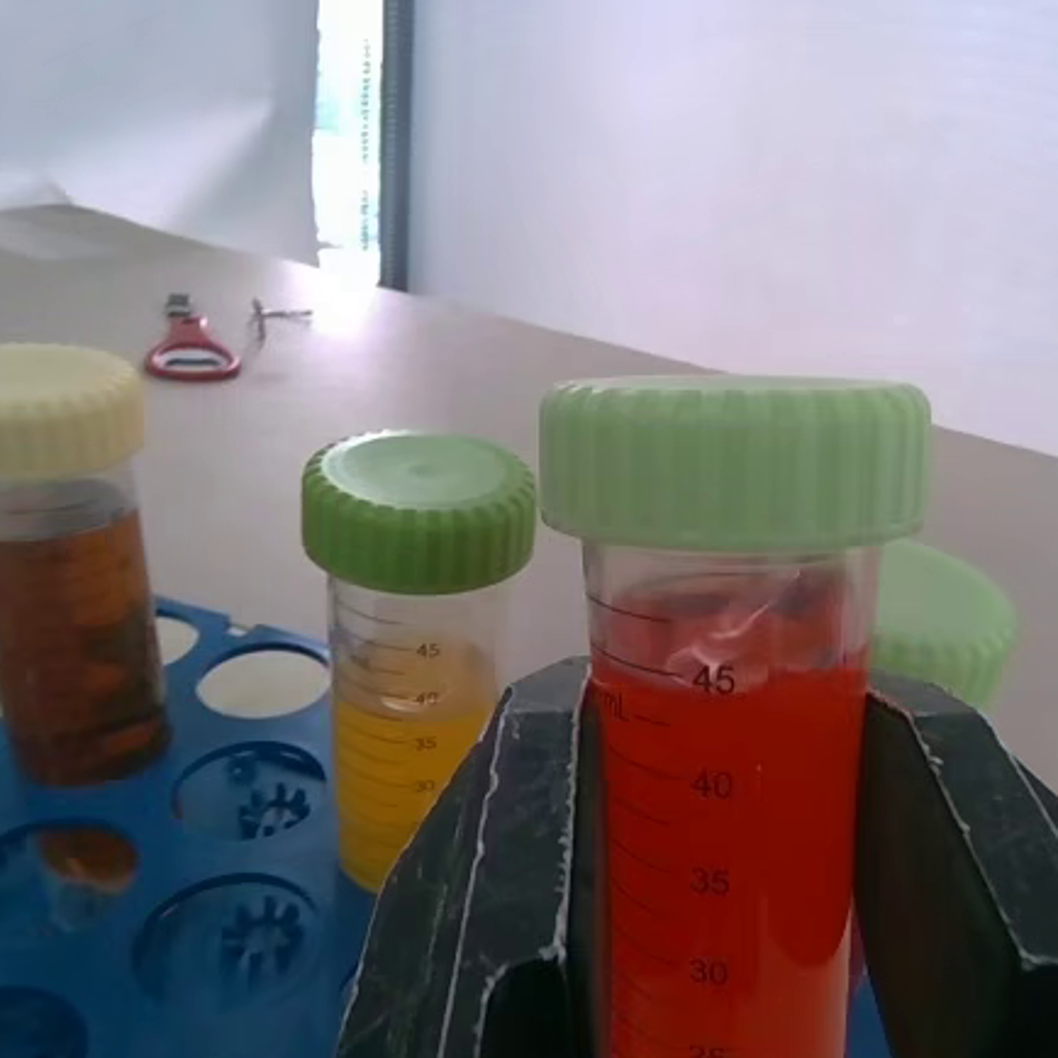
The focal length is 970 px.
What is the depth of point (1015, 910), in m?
0.061
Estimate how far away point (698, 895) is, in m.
0.085
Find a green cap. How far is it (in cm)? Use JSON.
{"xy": [703, 464], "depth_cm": 7.3}
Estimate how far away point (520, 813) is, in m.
0.069
